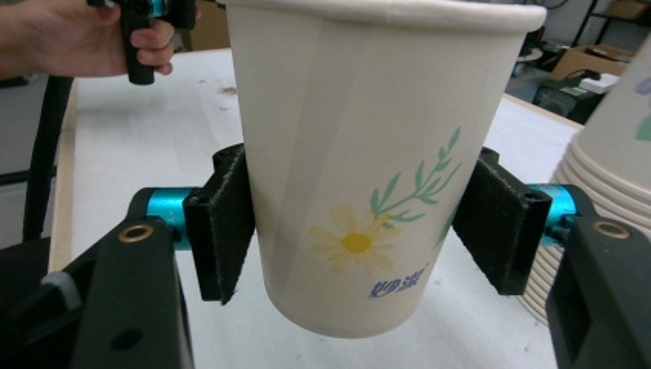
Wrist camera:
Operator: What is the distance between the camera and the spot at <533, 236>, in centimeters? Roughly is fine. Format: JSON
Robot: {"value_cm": 7}
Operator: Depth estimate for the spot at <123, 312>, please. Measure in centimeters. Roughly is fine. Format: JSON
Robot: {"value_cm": 5}
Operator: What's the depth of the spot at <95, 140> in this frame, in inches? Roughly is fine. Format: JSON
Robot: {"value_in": 13}
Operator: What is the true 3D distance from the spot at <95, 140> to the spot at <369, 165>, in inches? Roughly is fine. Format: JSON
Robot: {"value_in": 14}
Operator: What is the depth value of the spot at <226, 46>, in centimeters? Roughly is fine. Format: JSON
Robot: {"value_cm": 183}
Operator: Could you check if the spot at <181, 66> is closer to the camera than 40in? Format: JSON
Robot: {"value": true}
